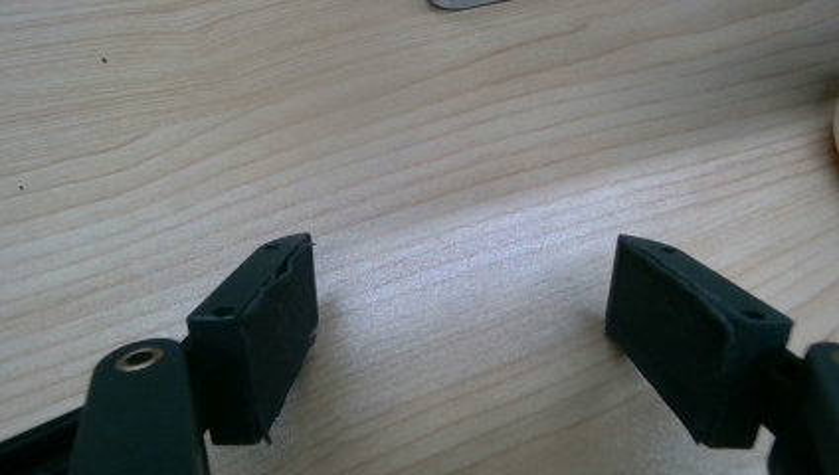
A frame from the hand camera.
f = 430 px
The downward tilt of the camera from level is 61 degrees.
